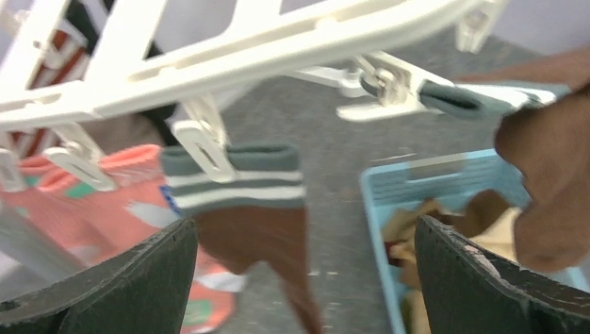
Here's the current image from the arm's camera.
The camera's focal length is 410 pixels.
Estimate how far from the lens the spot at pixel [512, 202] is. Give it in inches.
It's roughly 21.4 inches from the lens.

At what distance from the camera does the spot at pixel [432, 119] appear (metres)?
0.699 metres from the camera.

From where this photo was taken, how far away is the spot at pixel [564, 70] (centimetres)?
Roughly 18.7 centimetres.

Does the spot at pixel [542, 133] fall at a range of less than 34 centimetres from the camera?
Yes.

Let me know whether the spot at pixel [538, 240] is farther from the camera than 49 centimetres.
No.

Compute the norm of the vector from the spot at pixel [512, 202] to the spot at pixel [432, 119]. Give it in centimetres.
approx 21.1 centimetres

